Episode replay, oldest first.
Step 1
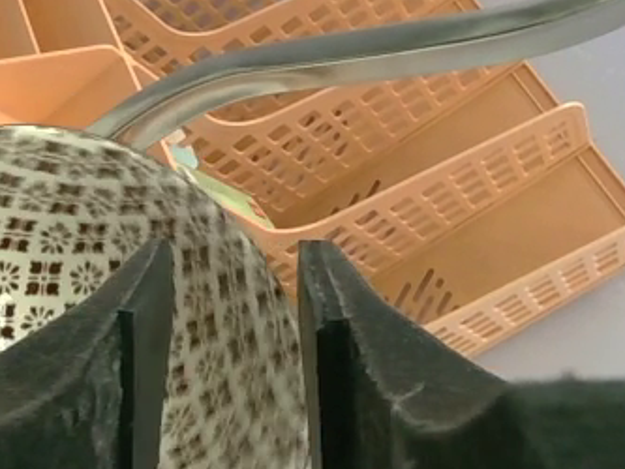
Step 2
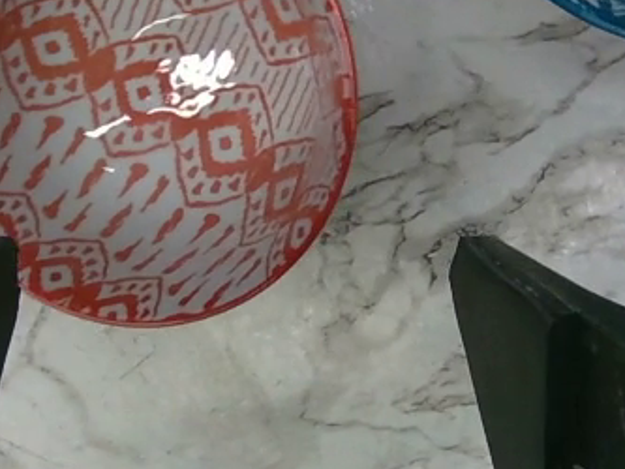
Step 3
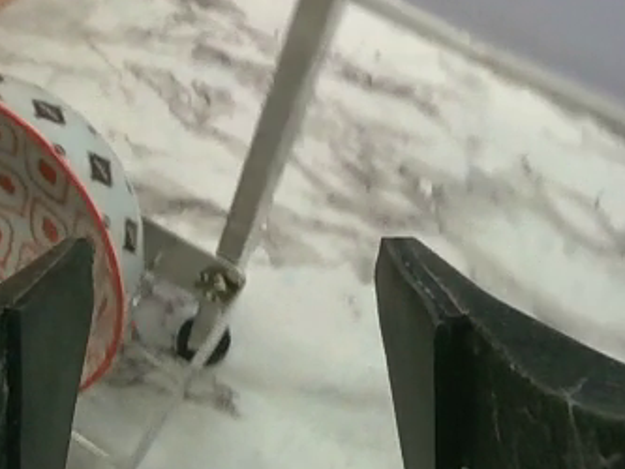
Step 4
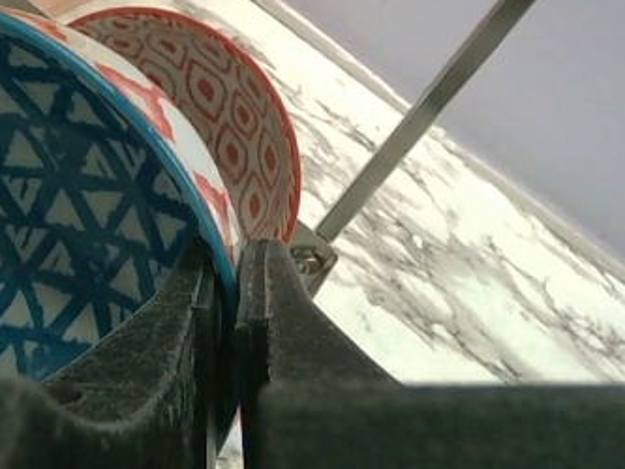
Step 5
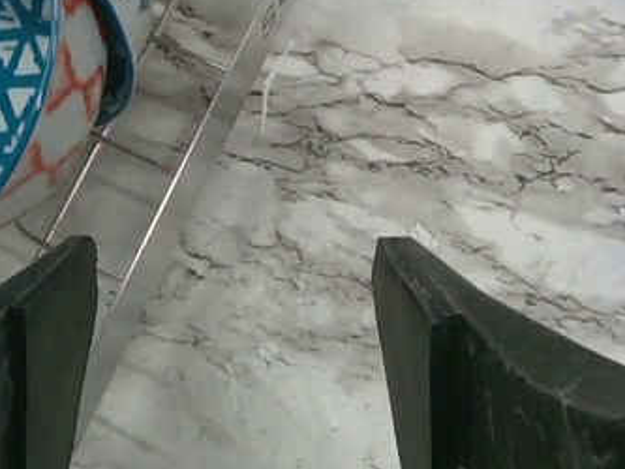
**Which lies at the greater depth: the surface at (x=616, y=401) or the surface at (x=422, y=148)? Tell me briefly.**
The surface at (x=422, y=148), by depth.

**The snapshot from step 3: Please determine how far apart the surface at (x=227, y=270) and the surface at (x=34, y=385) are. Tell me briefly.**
The distance is about 161 mm.

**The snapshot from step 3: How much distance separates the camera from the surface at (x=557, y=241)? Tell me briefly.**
Maybe 446 mm.

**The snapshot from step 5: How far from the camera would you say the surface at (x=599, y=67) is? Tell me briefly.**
I'd estimate 284 mm.

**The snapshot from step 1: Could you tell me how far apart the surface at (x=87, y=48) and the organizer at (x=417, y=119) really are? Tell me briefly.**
They're about 277 mm apart.

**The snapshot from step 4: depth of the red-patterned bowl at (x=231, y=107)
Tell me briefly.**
250 mm, roughly.

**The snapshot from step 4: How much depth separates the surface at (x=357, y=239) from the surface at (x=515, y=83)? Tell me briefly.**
Depth difference is 153 mm.

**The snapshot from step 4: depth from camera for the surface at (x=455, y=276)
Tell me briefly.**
Roughly 505 mm from the viewpoint.

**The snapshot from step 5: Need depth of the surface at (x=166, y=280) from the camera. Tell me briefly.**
It's about 270 mm away.

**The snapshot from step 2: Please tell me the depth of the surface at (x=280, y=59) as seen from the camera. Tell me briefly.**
I'd estimate 208 mm.

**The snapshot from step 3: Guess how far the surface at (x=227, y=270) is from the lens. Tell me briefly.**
About 269 mm from the camera.

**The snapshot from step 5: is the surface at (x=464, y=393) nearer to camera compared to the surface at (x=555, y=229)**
yep

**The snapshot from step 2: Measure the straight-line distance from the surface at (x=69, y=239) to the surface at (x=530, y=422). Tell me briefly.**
Just about 141 mm.

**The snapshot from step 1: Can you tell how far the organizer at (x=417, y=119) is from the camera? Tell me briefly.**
547 mm, roughly.

